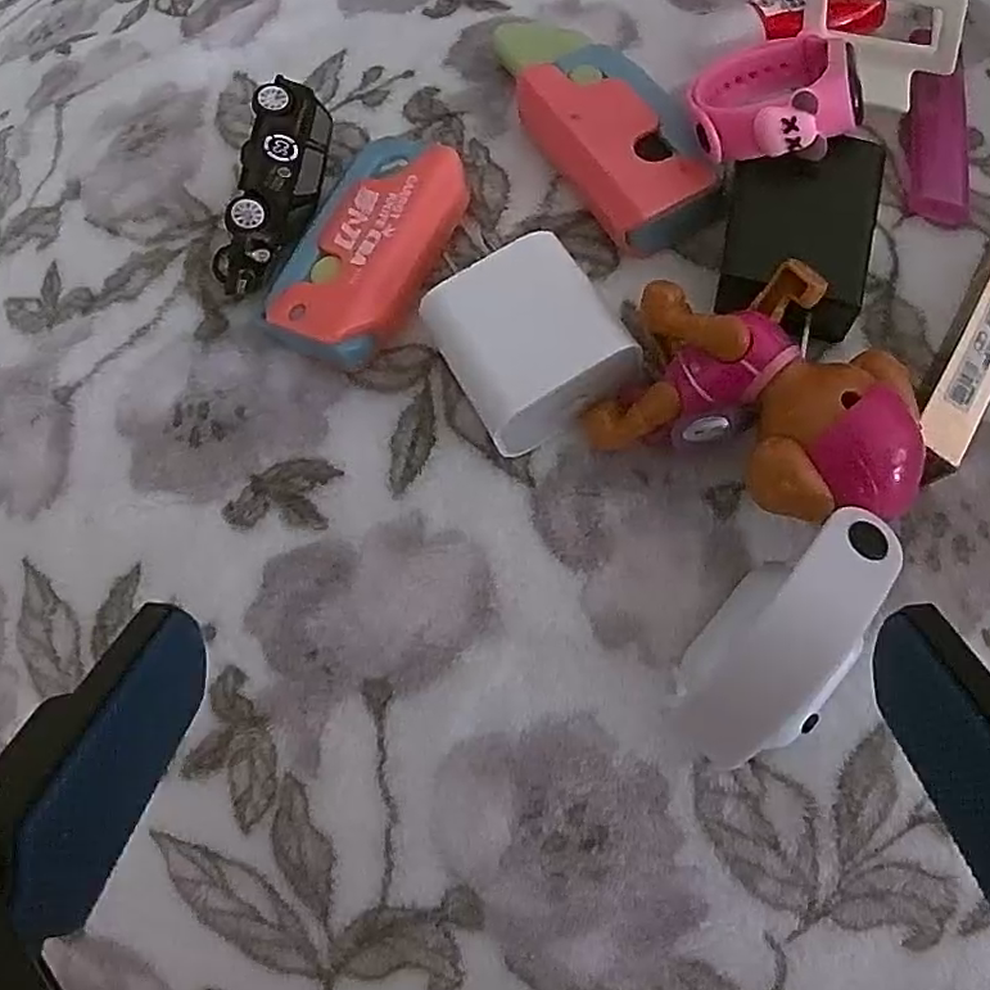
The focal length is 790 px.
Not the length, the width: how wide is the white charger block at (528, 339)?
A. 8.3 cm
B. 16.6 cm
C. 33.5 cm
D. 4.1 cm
D.

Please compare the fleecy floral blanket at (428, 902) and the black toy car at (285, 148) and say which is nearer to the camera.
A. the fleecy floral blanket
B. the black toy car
A.

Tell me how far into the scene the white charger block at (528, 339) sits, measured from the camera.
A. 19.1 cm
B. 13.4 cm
A.

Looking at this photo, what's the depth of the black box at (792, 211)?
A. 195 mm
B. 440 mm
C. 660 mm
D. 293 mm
A.

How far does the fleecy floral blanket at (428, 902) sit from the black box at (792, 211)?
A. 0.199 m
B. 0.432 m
A.

